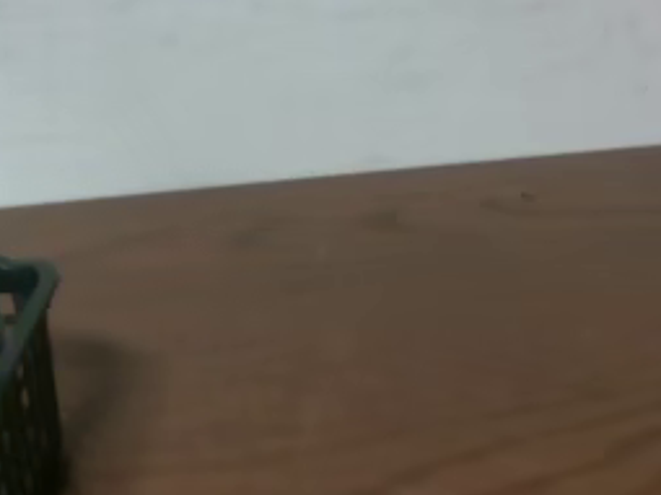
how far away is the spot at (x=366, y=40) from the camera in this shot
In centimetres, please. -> 59.6 cm.
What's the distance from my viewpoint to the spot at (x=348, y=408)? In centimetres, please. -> 39.2 cm.
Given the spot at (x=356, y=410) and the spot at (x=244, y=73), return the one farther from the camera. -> The spot at (x=244, y=73).
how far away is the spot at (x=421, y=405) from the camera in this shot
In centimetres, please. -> 39.2 cm.
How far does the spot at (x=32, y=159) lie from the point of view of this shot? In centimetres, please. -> 60.2 cm.
